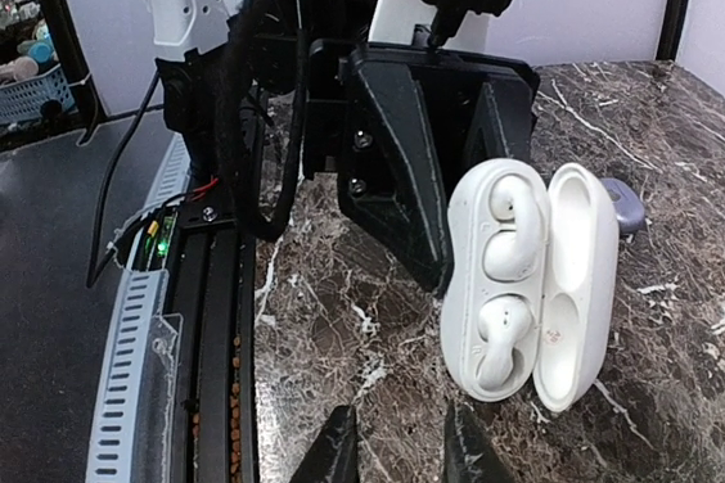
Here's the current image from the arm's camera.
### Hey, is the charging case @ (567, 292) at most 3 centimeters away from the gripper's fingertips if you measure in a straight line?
nope

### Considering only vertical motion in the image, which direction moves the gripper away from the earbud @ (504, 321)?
down

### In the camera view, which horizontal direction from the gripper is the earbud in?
right

